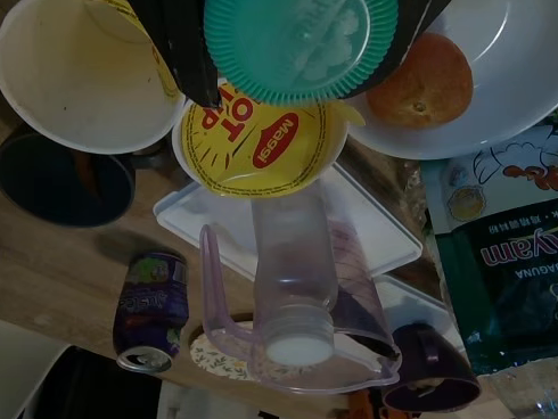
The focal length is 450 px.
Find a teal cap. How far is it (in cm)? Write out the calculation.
Location: (301, 1)
Endpoints: (205, 2), (396, 2)
Size in pixels = 396 - 205 = 191 px
Actual size ~ 2.9 cm
Distance from the camera = focal length * actual size / size in pixels = 450 * 2.9 / 191 = 6.8 cm
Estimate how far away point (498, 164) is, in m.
0.275
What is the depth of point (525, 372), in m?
0.239
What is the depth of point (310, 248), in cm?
24.6
